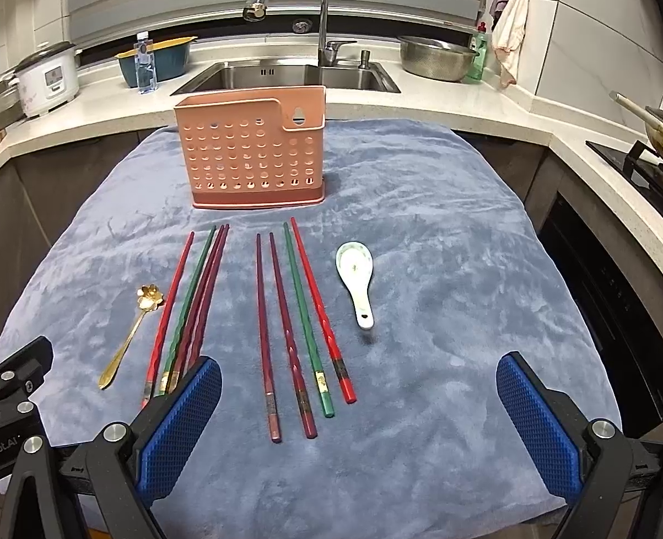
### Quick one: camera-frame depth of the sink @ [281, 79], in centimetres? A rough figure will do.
103 cm

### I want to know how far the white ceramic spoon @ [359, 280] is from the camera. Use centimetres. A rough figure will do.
34 cm

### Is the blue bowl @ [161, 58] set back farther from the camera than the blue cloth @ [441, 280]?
yes

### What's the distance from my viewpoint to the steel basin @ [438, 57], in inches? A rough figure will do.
33 in

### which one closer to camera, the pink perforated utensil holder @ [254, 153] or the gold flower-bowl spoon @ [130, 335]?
the gold flower-bowl spoon

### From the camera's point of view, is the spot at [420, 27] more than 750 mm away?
yes

